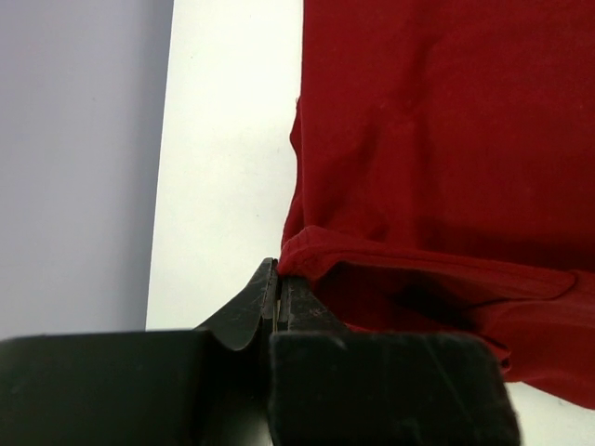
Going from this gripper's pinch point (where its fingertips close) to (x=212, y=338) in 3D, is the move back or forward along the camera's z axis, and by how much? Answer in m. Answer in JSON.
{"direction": "back", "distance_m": 0.109}

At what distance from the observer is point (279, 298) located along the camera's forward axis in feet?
0.345

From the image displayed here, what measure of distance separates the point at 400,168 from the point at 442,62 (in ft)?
0.230

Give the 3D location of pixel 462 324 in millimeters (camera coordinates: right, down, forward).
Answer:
(95, 57, 212)

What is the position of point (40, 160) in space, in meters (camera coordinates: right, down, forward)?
(-0.255, -0.067, 0.353)

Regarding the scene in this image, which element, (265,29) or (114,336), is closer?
(114,336)

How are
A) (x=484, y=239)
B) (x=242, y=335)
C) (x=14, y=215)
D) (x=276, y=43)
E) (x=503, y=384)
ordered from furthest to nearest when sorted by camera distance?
(x=14, y=215)
(x=276, y=43)
(x=484, y=239)
(x=242, y=335)
(x=503, y=384)

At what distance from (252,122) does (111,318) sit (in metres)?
0.316

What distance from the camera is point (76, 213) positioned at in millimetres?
393

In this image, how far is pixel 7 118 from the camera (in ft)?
1.065

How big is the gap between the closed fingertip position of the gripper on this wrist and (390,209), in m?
0.126

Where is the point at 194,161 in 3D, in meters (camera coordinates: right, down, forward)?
(-0.111, -0.070, 0.381)

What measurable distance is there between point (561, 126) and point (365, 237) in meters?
0.131

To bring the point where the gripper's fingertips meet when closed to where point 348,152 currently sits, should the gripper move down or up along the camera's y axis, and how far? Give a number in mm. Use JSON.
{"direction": "up", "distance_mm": 69}

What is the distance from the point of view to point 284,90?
0.310 metres

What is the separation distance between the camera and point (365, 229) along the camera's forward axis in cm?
26.1

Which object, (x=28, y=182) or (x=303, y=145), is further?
(x=28, y=182)

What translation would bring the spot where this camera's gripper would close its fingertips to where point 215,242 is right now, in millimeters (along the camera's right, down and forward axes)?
(-81, -2, 224)

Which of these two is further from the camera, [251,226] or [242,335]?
[251,226]

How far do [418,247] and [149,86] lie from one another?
1.159ft

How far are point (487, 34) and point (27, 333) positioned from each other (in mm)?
494

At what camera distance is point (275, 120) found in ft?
1.043

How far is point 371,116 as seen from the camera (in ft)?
0.812

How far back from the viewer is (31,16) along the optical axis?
0.318 metres

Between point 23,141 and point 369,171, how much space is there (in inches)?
12.69

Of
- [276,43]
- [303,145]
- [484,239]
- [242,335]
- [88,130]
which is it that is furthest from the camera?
[88,130]

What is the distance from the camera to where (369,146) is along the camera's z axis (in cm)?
25.0
